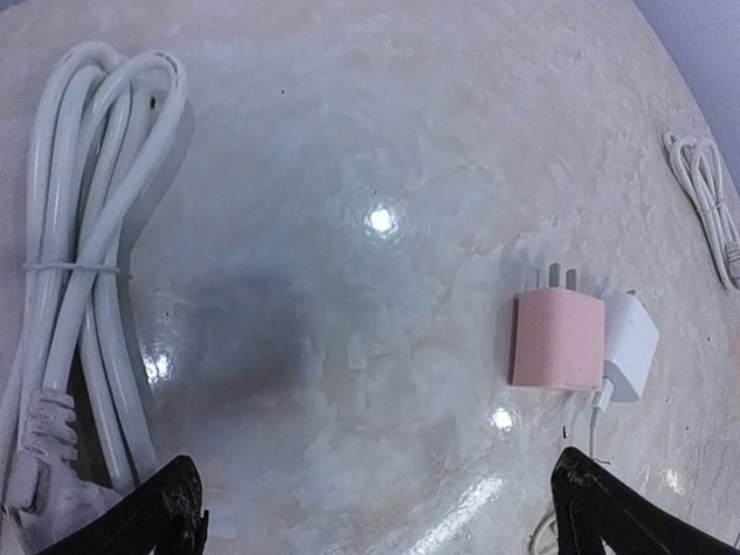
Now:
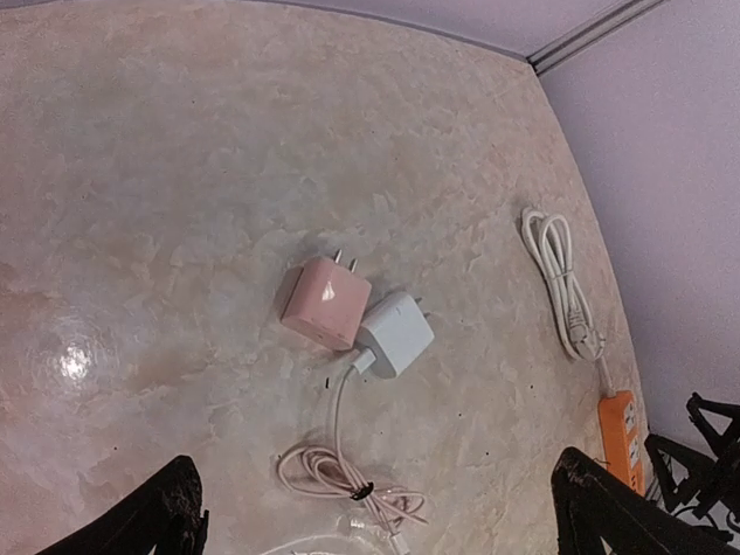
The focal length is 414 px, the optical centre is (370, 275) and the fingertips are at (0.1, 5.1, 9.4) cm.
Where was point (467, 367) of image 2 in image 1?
[666, 344]
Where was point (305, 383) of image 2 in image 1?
[545, 444]
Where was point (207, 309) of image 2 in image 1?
[419, 410]
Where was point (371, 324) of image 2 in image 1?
[611, 352]
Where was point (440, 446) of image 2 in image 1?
[656, 442]
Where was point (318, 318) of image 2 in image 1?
[571, 378]
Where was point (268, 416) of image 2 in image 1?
[514, 501]
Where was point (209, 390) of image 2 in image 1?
[449, 508]
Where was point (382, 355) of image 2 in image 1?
[624, 381]
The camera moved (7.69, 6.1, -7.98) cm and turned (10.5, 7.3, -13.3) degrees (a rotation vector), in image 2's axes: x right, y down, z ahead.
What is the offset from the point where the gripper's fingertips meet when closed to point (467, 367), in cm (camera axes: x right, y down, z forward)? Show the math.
Match in image 1: (666, 344)
Lens distortion: too large to triangulate
Estimated depth ≈ 32.1 cm
Right of the camera ≈ 7.7 cm
Down from the camera ≈ 7.4 cm
From the fingertips = (right, down, depth) - fingertips = (7.7, 7.4, 32.1) - (0.1, 5.1, 9.4) = (7.6, 2.3, 22.7) cm
Between the fingers? no
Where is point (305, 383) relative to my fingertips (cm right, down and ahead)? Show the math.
Match in image 1: (545, 444)
Lens distortion: too large to triangulate
Estimated depth ≈ 24.3 cm
Right of the camera ≈ -3.9 cm
Down from the camera ≈ 6.6 cm
From the fingertips = (right, down, depth) - fingertips = (-3.9, 6.6, 24.3) - (0.1, 5.1, 9.4) = (-4.0, 1.5, 14.9) cm
Between the fingers? no
